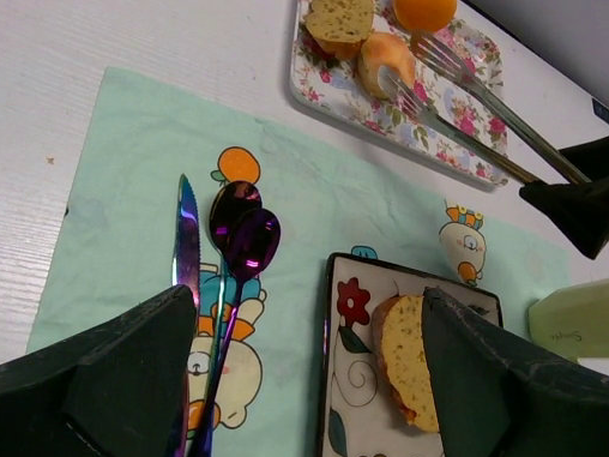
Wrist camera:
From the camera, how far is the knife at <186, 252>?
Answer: ~33.6 centimetres.
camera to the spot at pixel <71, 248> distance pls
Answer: ~30.0 centimetres.
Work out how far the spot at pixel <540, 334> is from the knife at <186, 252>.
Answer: ~38.8 centimetres.
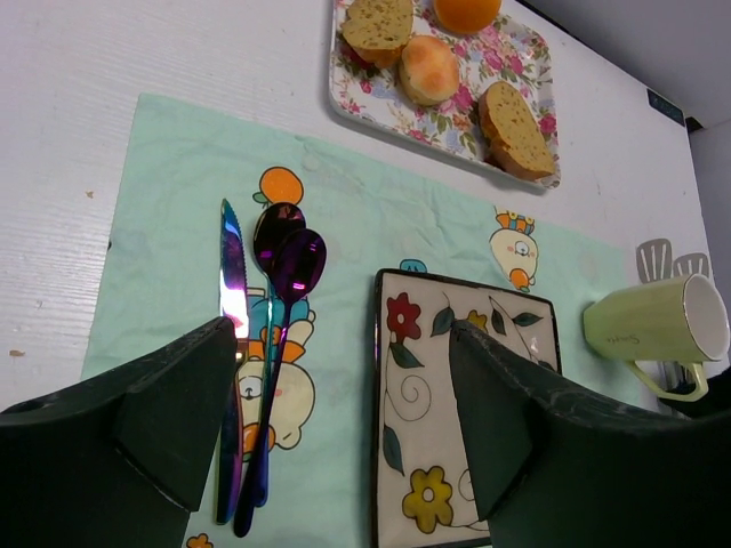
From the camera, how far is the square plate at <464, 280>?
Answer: ~39.9 centimetres.
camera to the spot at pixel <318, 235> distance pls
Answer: ~32.8 centimetres.
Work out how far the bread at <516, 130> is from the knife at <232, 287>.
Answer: ~33.3 centimetres.
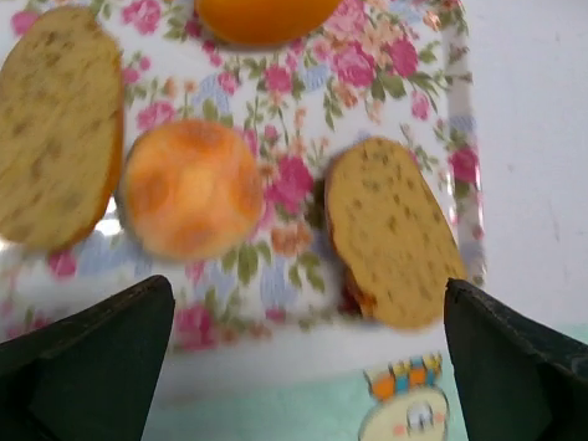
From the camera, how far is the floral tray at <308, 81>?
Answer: ~28.8 centimetres.
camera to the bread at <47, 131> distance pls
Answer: ~20.3 centimetres.
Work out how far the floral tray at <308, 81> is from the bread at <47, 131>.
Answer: ~14.5 centimetres.
